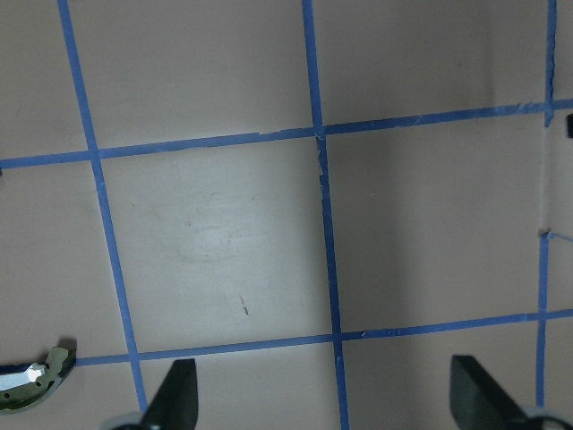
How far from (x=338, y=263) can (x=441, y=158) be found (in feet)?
0.527

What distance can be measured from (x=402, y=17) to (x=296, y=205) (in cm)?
21.9

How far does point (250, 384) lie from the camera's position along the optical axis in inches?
19.81

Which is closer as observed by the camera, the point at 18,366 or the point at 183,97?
the point at 183,97

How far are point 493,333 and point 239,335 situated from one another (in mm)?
301

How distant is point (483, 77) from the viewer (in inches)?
16.90

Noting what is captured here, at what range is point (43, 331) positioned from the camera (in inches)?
19.12

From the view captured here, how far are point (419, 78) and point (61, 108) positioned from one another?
37.3 cm

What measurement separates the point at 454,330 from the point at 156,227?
1.197 feet

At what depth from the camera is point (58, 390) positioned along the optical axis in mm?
502

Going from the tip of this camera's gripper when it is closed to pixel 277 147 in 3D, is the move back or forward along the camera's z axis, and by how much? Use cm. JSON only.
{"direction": "forward", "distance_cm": 28.3}

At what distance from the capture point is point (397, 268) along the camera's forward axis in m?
0.473

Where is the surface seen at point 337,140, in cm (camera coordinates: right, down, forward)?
(5.1, -8.1, 44.2)

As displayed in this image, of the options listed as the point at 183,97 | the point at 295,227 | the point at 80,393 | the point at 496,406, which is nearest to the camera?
the point at 496,406

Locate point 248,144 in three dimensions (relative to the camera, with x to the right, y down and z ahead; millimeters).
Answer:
(-43, -77, 442)

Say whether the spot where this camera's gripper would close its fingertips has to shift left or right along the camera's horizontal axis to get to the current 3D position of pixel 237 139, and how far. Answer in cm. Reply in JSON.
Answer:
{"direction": "left", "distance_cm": 6.7}

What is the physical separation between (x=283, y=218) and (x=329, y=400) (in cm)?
23.6

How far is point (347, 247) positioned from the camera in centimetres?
46.8

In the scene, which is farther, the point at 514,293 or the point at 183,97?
the point at 514,293

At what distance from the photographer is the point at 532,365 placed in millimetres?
501

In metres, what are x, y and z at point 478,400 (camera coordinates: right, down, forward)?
(0.056, 0.055, 0.123)

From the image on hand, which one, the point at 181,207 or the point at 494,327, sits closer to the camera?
the point at 181,207

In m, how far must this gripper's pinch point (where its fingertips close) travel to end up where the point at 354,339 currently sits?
0.350

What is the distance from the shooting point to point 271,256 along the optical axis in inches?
18.47

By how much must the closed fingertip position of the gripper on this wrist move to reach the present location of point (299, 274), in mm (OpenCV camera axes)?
(0, 9, 314)

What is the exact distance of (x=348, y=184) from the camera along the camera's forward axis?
45.2cm

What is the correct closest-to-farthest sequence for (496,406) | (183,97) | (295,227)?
1. (496,406)
2. (183,97)
3. (295,227)
